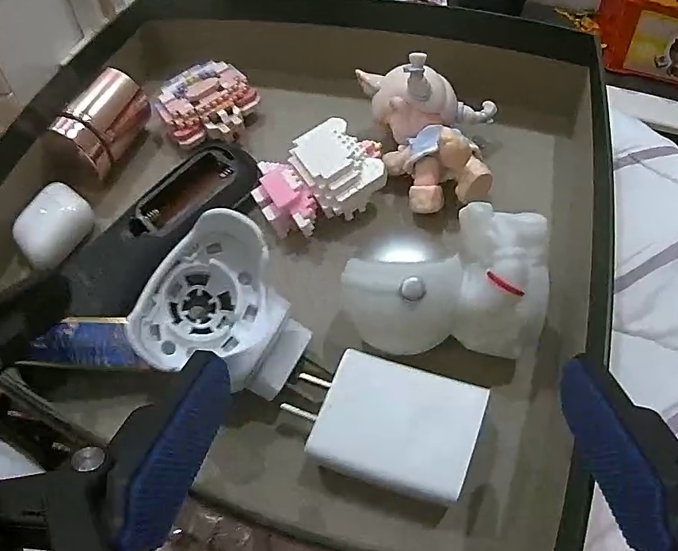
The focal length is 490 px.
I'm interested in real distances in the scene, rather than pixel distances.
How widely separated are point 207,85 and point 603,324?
0.219m

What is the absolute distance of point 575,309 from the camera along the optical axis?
154mm

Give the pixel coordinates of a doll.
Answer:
[426, 124]

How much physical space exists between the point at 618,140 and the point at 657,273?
88 millimetres

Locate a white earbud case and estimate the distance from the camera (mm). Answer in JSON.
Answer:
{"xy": [54, 223], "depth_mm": 212}

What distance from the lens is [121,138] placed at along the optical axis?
0.781ft

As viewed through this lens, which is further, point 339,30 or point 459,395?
point 339,30

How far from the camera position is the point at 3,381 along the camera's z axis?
132 mm

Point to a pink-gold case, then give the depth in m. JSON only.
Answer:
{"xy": [97, 124], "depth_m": 0.223}

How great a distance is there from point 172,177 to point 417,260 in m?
0.134

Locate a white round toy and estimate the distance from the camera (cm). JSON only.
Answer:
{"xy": [442, 290], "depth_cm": 14.5}

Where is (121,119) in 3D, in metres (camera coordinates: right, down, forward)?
(-0.119, -0.081, 0.235)

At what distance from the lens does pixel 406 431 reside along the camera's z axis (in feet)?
0.471

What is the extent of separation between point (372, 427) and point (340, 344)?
0.046 metres

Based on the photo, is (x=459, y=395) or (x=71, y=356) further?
(x=71, y=356)

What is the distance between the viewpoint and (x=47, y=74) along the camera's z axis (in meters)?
0.872

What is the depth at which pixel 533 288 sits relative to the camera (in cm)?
14.4

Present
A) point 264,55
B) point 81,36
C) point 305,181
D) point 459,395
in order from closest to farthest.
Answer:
1. point 459,395
2. point 305,181
3. point 264,55
4. point 81,36

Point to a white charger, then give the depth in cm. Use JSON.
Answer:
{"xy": [402, 425], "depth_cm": 14.5}

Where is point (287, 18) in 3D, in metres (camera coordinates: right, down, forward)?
(-0.032, -0.142, 0.245)

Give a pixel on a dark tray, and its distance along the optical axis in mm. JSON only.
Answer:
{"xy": [596, 180], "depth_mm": 161}

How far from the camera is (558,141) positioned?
0.750 feet

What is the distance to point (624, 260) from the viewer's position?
0.621ft
